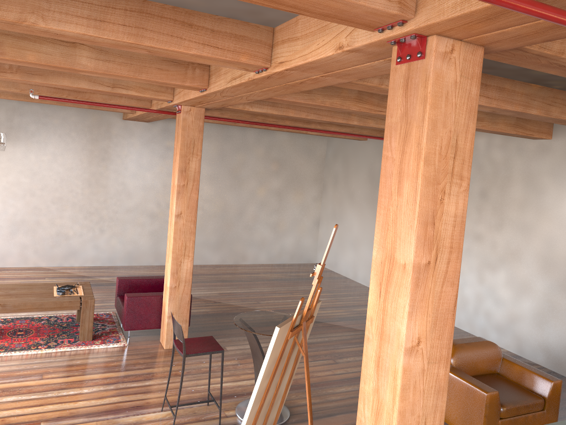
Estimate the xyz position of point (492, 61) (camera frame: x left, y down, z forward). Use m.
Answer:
(-1.60, -0.98, 3.75)

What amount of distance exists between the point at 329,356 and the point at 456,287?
15.0ft

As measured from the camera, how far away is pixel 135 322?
20.9 ft

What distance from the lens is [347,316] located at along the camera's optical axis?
8.24 meters

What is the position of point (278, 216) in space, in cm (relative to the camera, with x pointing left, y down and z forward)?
(10, 65, 1193)

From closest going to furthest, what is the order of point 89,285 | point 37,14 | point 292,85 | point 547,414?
1. point 37,14
2. point 292,85
3. point 547,414
4. point 89,285

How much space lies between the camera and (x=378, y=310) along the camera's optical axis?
2318 mm

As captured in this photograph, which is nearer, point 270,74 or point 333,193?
point 270,74

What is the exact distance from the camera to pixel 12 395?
4781 millimetres

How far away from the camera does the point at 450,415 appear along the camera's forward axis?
4812 mm

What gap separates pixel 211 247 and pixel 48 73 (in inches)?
256

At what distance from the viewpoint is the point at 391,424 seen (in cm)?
219

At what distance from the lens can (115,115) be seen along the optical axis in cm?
1013

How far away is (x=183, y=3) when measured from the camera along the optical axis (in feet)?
9.69

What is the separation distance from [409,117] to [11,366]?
5282mm

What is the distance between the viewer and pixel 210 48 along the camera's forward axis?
315 centimetres

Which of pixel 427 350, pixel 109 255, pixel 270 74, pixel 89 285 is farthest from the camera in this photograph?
pixel 109 255

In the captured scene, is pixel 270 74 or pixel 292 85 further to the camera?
pixel 292 85

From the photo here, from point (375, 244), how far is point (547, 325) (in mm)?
5622

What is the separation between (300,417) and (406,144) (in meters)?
3.61

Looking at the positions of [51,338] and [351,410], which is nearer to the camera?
[351,410]

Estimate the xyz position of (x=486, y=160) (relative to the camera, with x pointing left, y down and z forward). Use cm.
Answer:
(-324, -46, 781)

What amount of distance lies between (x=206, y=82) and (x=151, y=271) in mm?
6484
